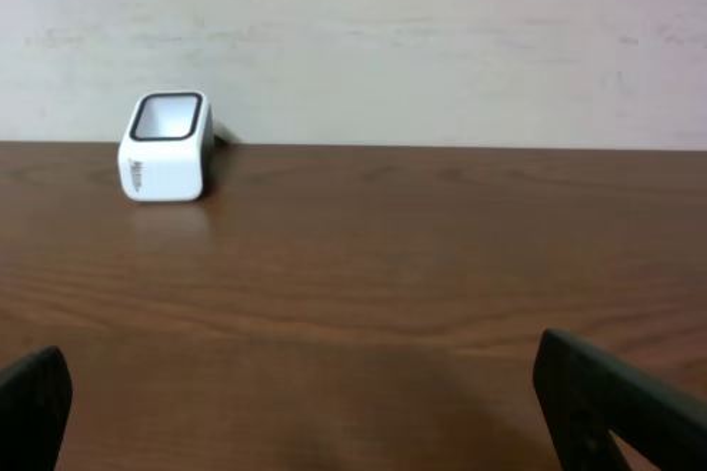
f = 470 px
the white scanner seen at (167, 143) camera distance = 18.6 in
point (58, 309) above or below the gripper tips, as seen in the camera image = Above
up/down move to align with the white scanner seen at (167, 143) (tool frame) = 2.4 in down
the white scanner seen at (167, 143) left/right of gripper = Left
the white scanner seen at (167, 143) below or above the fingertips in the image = Above
